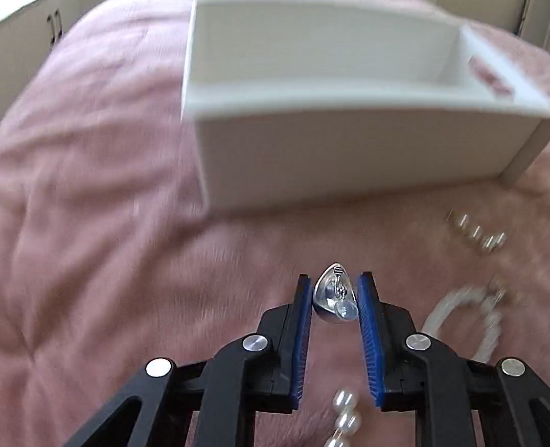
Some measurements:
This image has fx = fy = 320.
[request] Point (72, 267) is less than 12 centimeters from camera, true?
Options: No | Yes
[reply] No
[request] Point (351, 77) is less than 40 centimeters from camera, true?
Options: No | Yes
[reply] Yes
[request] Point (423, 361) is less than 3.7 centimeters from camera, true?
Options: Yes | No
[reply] No
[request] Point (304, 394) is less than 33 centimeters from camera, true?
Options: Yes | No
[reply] Yes
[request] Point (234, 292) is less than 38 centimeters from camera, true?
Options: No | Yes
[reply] Yes
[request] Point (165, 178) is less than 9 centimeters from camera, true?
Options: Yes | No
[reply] No
